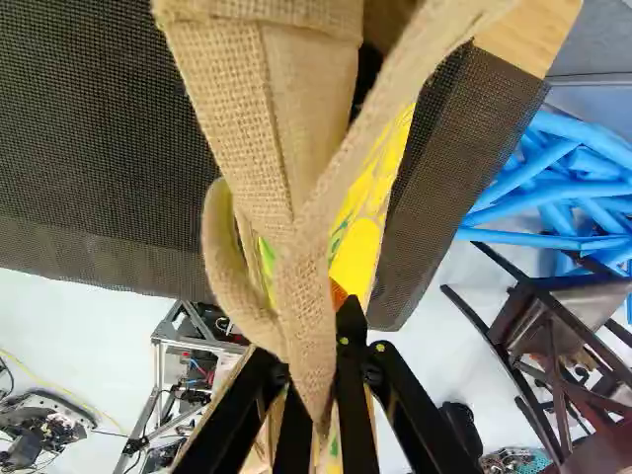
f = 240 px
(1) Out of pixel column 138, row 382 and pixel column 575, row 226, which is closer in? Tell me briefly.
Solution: That would be pixel column 575, row 226.
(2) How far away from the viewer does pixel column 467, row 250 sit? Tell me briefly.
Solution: Estimated at 1.26m.
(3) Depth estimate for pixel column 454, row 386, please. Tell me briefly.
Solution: Around 1.94m.
